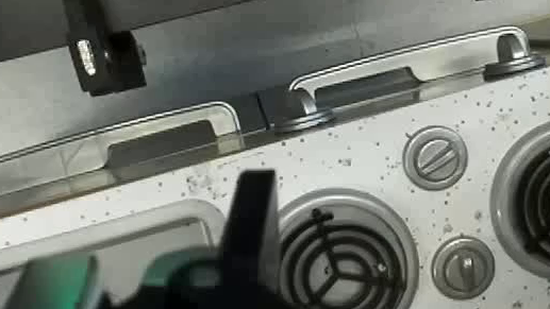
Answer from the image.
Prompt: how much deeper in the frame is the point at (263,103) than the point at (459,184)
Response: The point at (263,103) is 7.1 inches farther back.

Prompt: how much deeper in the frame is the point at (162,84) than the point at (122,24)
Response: The point at (162,84) is 27.5 inches farther back.

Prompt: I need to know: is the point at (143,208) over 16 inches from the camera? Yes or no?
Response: yes

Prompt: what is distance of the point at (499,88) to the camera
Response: 24.0 inches, roughly.

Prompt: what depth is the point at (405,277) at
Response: 24.5 inches, roughly.

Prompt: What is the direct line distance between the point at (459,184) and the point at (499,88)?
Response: It comes to 3.3 inches.

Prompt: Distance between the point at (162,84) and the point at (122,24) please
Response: approx 27.7 inches

